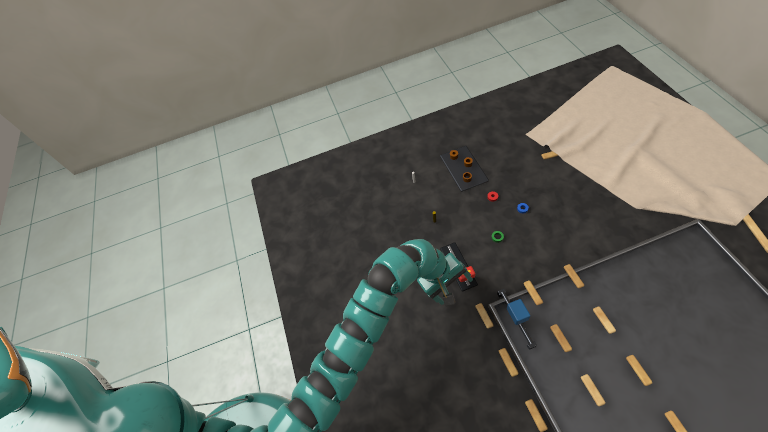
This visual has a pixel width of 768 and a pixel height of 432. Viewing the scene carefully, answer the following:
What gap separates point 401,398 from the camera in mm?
1049

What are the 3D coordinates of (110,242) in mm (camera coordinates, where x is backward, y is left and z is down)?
(-2411, 1564, 152)

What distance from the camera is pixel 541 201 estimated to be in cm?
129.8

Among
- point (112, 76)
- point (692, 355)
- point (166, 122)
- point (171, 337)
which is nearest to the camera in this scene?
point (692, 355)

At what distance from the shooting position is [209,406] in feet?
6.018

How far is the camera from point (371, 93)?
9.122 ft

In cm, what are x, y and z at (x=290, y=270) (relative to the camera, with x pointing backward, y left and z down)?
(-129.2, 28.6, 16.7)

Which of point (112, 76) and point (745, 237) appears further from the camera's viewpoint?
point (112, 76)

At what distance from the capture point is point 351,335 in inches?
33.40

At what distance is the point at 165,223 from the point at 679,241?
242.9 cm

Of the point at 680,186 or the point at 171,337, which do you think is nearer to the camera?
the point at 680,186

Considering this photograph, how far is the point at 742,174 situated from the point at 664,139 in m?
0.228

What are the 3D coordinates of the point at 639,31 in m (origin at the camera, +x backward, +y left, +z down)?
(-2.736, -1.658, -1.197)

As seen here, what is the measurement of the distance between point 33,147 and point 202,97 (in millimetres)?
1403

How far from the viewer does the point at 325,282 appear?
125.3cm

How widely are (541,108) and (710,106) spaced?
1.504 meters

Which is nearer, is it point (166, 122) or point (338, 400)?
point (338, 400)

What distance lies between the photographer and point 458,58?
2846mm

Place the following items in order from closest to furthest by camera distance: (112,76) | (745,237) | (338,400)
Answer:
1. (338,400)
2. (745,237)
3. (112,76)

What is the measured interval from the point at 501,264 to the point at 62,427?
102.1 cm

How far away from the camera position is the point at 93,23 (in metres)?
2.129

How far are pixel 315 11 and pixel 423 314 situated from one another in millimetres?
2030

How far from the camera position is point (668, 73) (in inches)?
98.54
